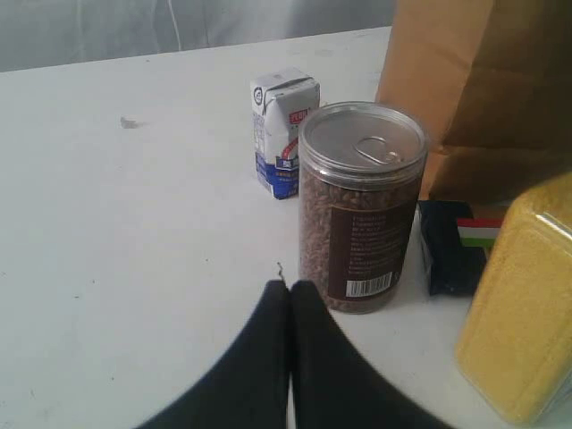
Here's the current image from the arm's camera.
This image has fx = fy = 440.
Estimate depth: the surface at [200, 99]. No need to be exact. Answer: 56 centimeters, roughly.
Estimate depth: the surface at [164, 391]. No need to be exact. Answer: 26 centimeters, roughly.
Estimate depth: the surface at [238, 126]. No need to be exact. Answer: 50 centimeters, roughly.
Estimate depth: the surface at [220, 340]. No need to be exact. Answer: 28 centimeters, roughly.
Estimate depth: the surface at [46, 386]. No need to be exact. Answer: 26 centimeters, roughly.
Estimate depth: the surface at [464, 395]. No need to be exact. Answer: 25 centimeters, roughly.
